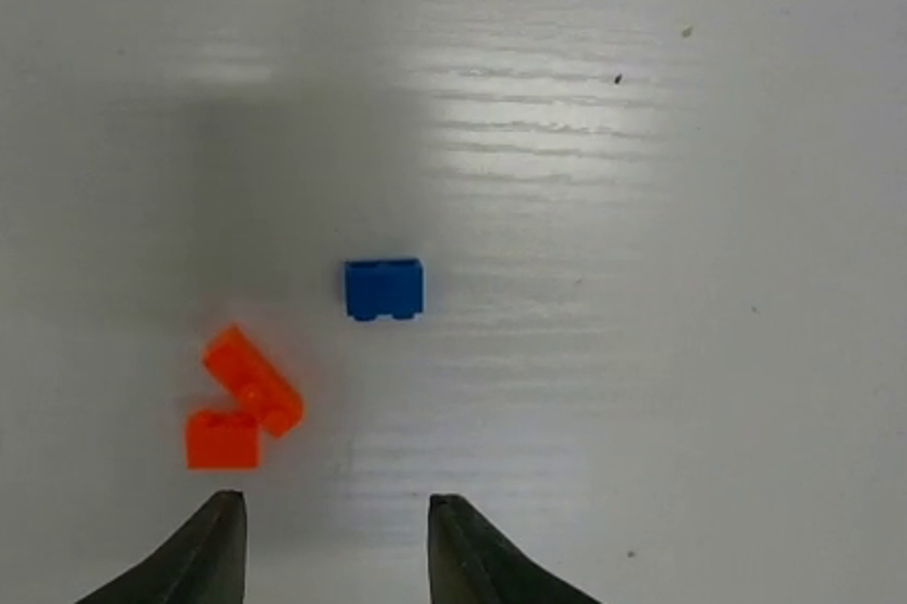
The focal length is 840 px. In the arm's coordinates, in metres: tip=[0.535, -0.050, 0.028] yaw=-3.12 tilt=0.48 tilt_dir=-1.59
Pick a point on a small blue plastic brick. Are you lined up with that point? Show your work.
Small blue plastic brick: pixel (380, 286)
Going straight down, the gripper lands at: (331, 417)
Gap right in the picture ≈ 0.010 m
Gap up in the picture ≈ 0.032 m
Picture right, in the arm's axes = (cos(yaw), sin(yaw)) = (cos(-3.12), sin(-3.12)) = (-1.000, -0.022)
Picture up, in the arm's axes = (-sin(yaw), cos(yaw)) = (0.022, -1.000)
Move = gap right × picture right + gap up × picture up = 0.010 × (-1.000, -0.022) + 0.032 × (0.022, -1.000) = (-0.009, -0.032) m
Target = tip + move = (0.535, -0.050) + (-0.009, -0.032) = (0.526, -0.082) m
Distance to move = √((-0.009)² + (-0.032)²) = 0.033 m
Lined up (within 0.02 m)? 0.033 ≥ 0.02, so no
